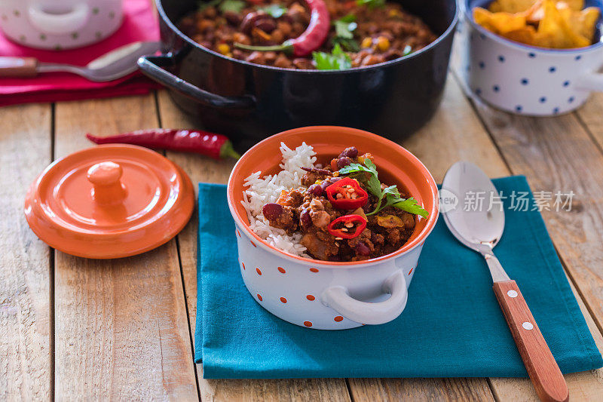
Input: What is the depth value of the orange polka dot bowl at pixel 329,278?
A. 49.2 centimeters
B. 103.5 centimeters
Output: A
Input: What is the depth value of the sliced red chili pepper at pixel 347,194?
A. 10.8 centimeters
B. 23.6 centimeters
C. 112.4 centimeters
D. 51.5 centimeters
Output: D
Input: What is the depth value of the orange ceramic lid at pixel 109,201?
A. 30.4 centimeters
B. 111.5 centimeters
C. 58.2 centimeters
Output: C
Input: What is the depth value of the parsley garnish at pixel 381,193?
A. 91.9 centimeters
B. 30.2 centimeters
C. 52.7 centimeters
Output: C
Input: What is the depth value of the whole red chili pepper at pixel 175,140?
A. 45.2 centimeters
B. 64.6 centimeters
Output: B
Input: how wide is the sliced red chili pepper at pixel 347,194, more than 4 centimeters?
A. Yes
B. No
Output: B
